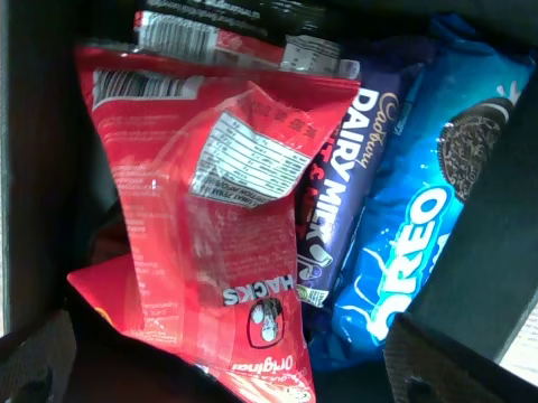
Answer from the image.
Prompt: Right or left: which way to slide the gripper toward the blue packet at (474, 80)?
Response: right

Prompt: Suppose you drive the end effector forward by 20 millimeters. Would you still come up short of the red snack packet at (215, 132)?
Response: yes

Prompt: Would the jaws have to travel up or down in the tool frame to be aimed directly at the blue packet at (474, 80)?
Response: up

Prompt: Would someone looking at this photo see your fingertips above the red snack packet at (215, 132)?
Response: no

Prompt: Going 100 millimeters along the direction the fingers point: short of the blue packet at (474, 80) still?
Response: no

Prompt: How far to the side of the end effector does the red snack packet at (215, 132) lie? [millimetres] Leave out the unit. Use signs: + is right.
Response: -3

